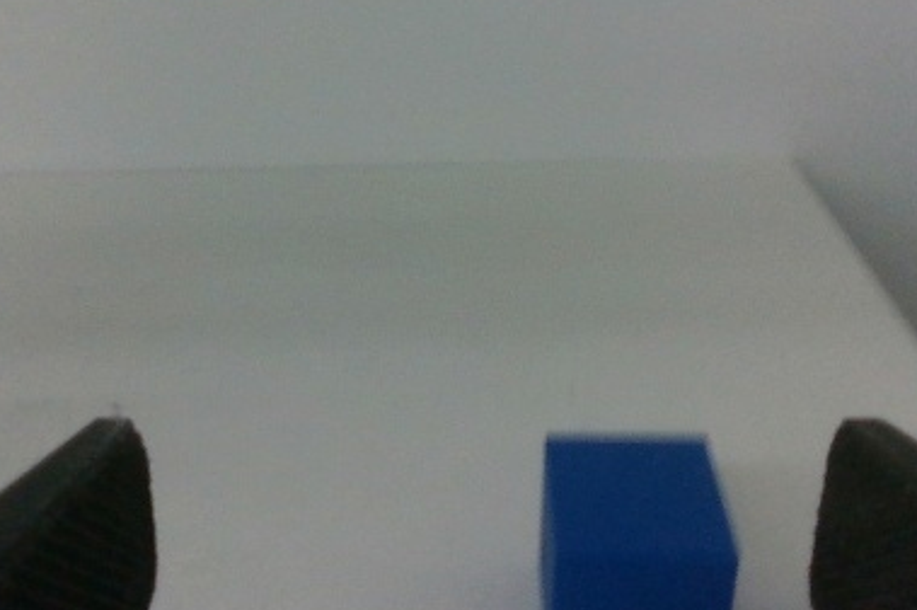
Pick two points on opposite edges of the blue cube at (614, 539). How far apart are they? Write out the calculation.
Physical size ~ 5.1 cm
Opposite edges: (543, 539), (734, 539)
Apparent size = 734 - 543 = 191 px
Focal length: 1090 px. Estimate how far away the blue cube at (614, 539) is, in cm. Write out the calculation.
Depth = focal length * physical size / apparent size = 1090 * 5.1 / 191 = 29.1 cm
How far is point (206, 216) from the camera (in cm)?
60.2
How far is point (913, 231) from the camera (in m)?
0.667
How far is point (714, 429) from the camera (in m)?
0.424
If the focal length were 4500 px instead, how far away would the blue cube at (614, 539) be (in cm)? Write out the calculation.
Depth = focal length * physical size / apparent size = 4500 * 5.1 / 191 = 120.2 cm
